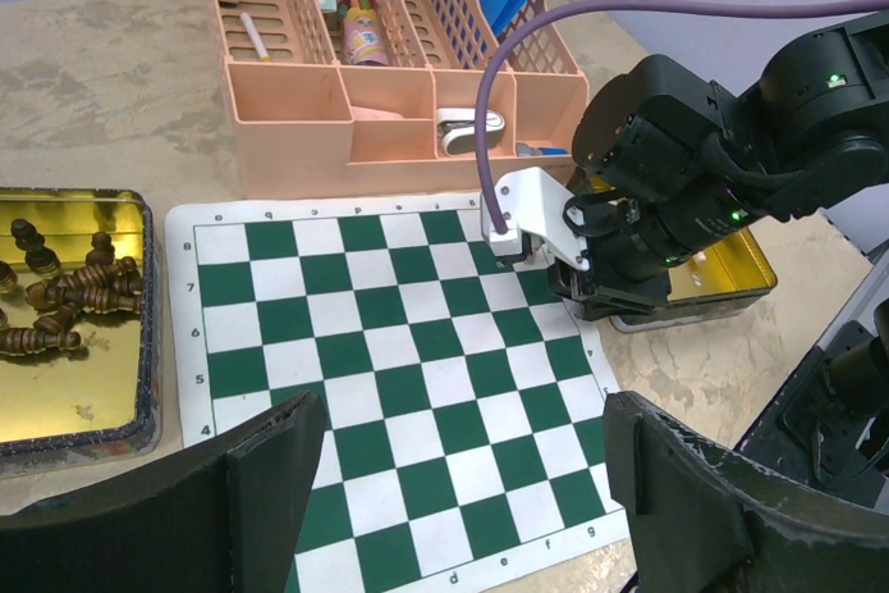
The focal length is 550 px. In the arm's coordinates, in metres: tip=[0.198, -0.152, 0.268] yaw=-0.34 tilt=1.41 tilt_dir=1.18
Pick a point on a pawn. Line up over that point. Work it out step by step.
Pawn: pixel (41, 258)
Going straight down, the gripper lands at: (368, 554)
Error right in the image ≈ -0.242 m
Error up in the image ≈ 0.168 m
Image right, in the arm's axes = (cos(yaw), sin(yaw)) = (cos(-0.34), sin(-0.34)) = (0.943, -0.333)
Image up, in the arm's axes = (-sin(yaw), cos(yaw)) = (0.333, 0.943)
Move = error right × image right + error up × image up = -0.242 × (0.943, -0.333) + 0.168 × (0.333, 0.943) = (-0.172, 0.239) m
Goal = tip + move = (0.198, -0.152) + (-0.172, 0.239) = (0.026, 0.087) m
Distance to move = √((-0.172)² + 0.239²) = 0.294 m
Lined up before the move (within 0.02 m)? 0.294 ≥ 0.02, so no
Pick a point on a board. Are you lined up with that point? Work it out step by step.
Board: pixel (346, 299)
Going straight down, the gripper lands at: (368, 554)
Error right in the image ≈ -0.043 m
Error up in the image ≈ 0.186 m
Image right, in the arm's axes = (cos(yaw), sin(yaw)) = (cos(-0.34), sin(-0.34)) = (0.943, -0.333)
Image up, in the arm's axes = (-sin(yaw), cos(yaw)) = (0.333, 0.943)
Move = error right × image right + error up × image up = -0.043 × (0.943, -0.333) + 0.186 × (0.333, 0.943) = (0.021, 0.190) m
Goal = tip + move = (0.198, -0.152) + (0.021, 0.190) = (0.219, 0.038) m
Distance to move = √(0.021² + 0.190²) = 0.191 m
Lined up (within 0.02 m)? 0.191 ≥ 0.02, so no
